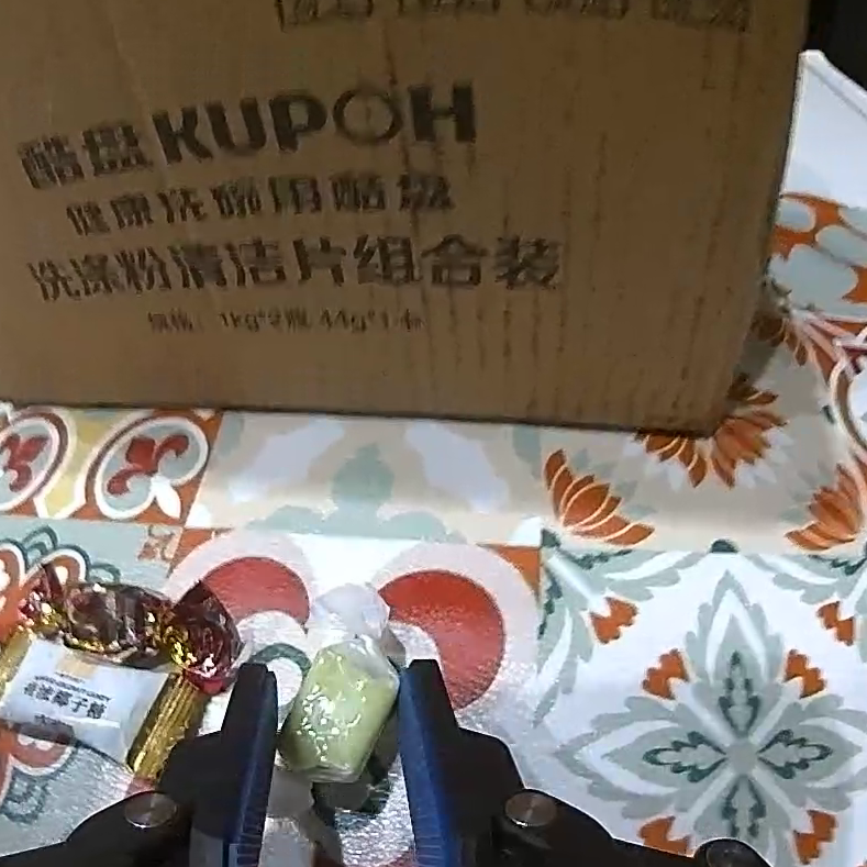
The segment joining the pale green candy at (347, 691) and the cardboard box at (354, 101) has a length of 11.0 cm.
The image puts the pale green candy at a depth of 12.2 cm.
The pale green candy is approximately 1.7 cm in width.
